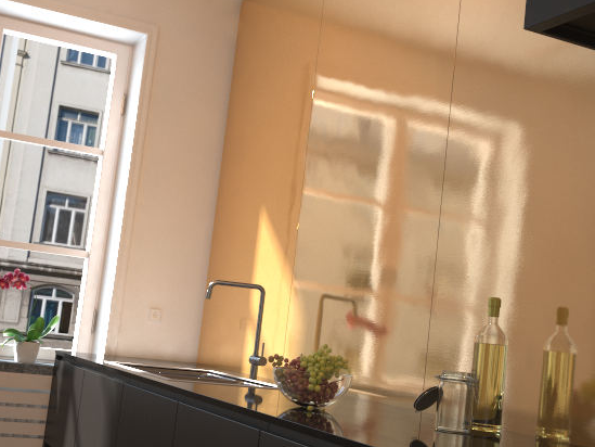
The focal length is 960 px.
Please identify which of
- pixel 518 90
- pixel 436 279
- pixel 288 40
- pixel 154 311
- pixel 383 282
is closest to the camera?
pixel 518 90

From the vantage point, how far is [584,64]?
246cm

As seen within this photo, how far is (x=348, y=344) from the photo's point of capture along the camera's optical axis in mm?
3402

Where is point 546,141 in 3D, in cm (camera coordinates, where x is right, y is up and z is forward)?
(67, 22, 255)

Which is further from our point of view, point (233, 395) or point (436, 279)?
point (436, 279)

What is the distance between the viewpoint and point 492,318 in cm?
245

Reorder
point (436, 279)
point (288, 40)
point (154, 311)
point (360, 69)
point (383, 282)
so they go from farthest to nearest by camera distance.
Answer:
point (154, 311) → point (288, 40) → point (360, 69) → point (383, 282) → point (436, 279)

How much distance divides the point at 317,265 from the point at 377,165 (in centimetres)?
54

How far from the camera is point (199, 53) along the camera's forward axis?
195 inches

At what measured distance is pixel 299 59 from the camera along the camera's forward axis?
422cm

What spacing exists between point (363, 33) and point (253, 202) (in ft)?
3.66

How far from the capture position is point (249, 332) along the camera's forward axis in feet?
14.0

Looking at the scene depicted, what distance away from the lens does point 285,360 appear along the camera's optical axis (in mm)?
2645

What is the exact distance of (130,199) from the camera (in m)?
4.74

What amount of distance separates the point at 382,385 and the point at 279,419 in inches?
41.7

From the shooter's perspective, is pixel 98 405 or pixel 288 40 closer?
pixel 98 405

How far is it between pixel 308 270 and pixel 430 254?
0.90 m

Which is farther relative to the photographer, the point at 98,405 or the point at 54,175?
the point at 54,175

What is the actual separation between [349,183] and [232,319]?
1182mm

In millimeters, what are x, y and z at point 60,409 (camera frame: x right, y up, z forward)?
(-1047, -821, 4262)

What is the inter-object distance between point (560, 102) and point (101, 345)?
2900 millimetres

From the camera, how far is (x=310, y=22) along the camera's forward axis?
417cm

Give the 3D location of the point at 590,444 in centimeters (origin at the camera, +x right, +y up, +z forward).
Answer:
(69, -52, 223)
